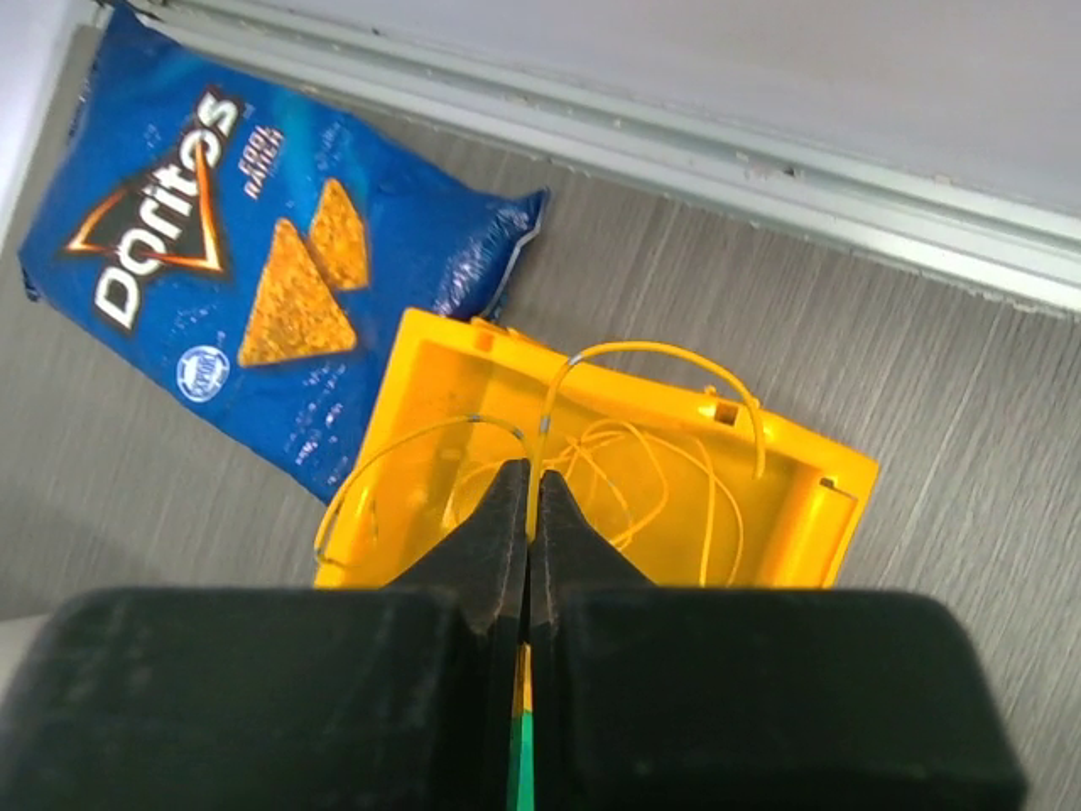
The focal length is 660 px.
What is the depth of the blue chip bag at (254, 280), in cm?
33.5
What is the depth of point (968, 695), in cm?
3.2
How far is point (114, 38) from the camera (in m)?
0.374
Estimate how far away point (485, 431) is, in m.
0.315
